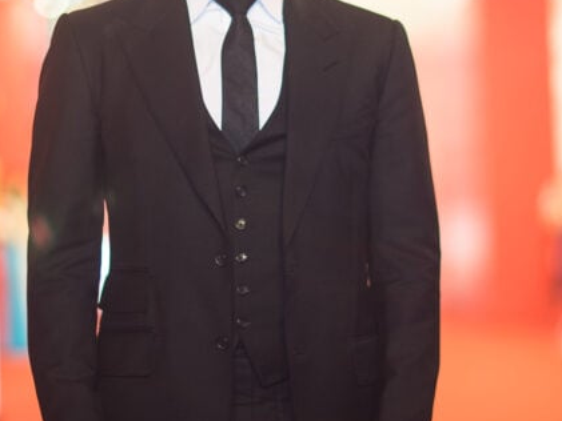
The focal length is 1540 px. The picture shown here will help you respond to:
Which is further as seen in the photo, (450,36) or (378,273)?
(450,36)

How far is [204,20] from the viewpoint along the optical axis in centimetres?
179

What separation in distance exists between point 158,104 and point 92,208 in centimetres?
13

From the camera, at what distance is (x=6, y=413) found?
7.78 metres

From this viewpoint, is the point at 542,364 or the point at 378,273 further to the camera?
the point at 542,364

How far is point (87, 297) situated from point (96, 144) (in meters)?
0.17

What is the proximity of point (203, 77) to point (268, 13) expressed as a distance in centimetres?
11

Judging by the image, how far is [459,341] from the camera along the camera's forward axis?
38.9ft

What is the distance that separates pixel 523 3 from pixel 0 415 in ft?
22.8

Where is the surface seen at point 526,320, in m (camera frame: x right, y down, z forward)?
(2.07, 0.93, 13.00)

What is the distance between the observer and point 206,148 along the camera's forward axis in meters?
1.69

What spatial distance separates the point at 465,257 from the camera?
1420cm

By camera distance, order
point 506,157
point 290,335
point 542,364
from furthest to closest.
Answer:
point 506,157 > point 542,364 > point 290,335

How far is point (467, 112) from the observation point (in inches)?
557

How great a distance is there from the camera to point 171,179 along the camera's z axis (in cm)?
169

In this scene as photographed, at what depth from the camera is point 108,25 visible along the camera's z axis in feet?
5.77

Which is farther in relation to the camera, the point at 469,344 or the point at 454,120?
the point at 454,120

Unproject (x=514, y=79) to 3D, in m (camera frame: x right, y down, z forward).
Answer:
(2.02, -1.13, 13.20)

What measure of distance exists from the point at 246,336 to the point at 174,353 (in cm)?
8

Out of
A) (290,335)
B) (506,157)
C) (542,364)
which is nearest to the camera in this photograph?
(290,335)

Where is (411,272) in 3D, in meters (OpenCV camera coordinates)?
(0.14, 0.07, 1.71)

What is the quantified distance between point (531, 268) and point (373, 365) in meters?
11.5

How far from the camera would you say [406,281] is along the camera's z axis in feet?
5.60
